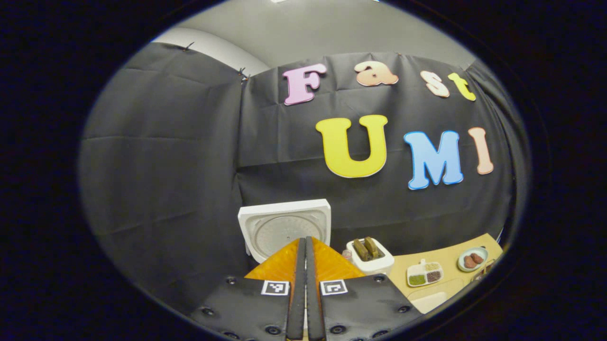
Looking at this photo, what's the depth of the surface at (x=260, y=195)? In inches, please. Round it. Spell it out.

Thirty-four inches.

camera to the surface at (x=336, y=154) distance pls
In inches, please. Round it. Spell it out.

Twenty-nine inches.

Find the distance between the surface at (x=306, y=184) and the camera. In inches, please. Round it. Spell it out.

Thirty-one inches.

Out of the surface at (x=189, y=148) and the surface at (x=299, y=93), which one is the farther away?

The surface at (x=299, y=93).

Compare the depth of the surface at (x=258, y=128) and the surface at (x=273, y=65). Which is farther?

The surface at (x=273, y=65).

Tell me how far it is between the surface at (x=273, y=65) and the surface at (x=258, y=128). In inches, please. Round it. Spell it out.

One hundred four inches.

